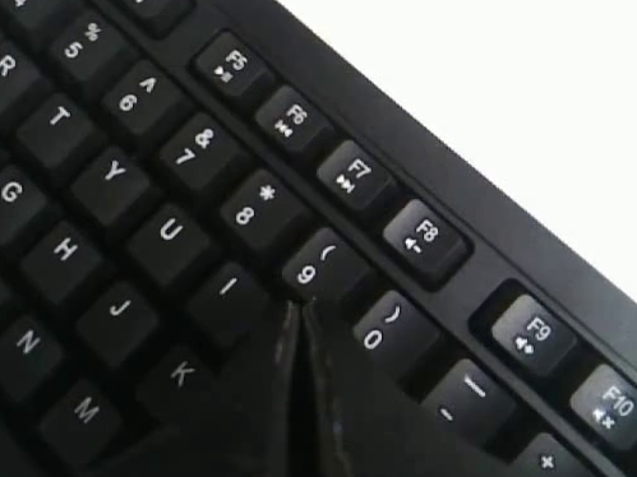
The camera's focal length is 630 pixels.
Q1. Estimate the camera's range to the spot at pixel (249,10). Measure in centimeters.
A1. Depth: 14.3 centimeters.

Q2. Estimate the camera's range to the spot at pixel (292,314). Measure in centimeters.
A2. Depth: 10.8 centimeters.

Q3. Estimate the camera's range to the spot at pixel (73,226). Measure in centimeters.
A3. Depth: 13.5 centimeters.

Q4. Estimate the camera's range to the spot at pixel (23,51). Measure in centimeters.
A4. Depth: 14.3 centimeters.

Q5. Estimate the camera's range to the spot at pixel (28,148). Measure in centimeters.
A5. Depth: 13.8 centimeters.

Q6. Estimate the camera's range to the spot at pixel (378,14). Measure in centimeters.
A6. Depth: 16.6 centimeters.

